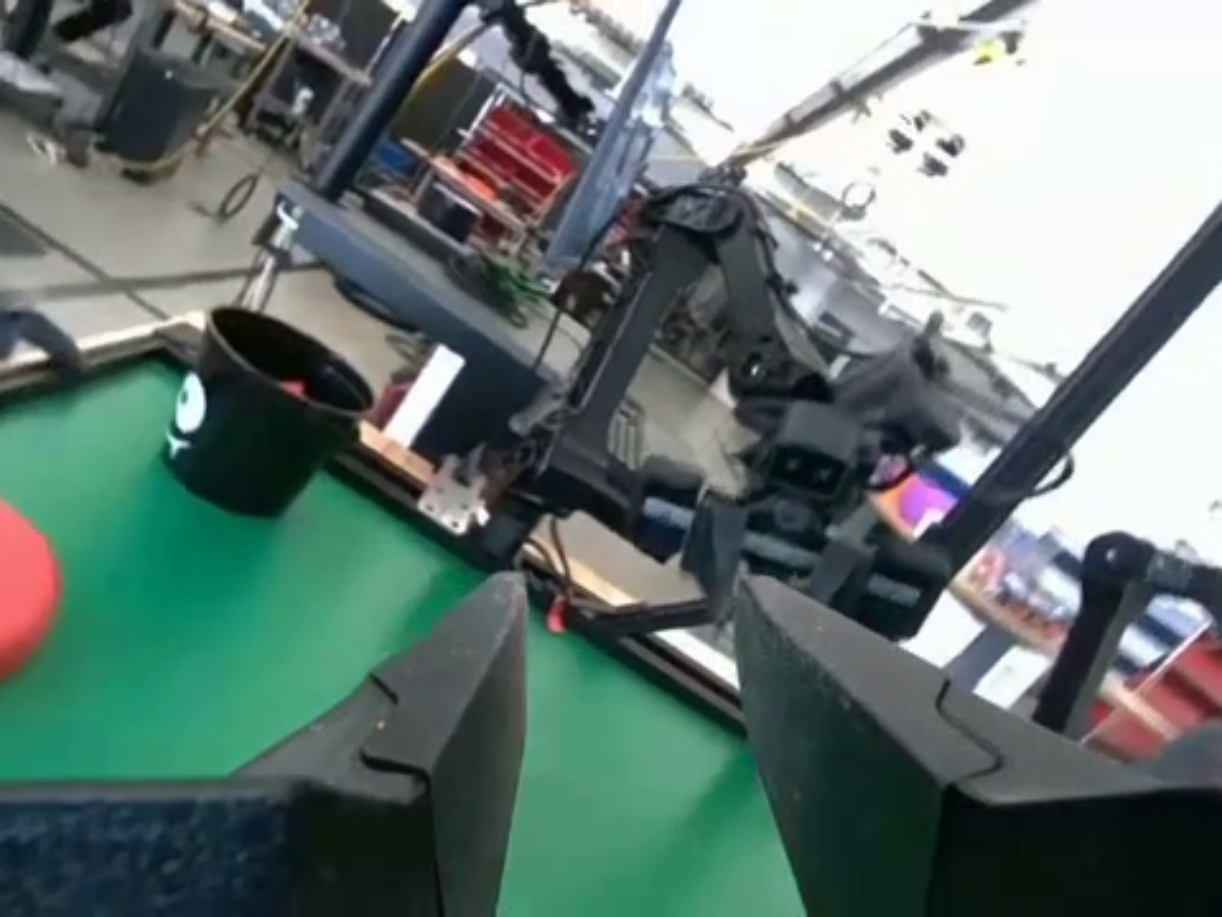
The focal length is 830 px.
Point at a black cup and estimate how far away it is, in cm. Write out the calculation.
Location: (273, 403)
Endpoints: (183, 387), (339, 449)
Size in the image = √((339 − 183)² + (449 − 387)²) = 168 px
Actual size ≈ 12.1 cm
Depth = focal length × actual size ÷ size in the image = 830 × 12.1 ÷ 168 = 59.8 cm
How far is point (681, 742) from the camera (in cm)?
74.7
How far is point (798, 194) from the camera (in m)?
4.34
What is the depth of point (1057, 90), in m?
3.77
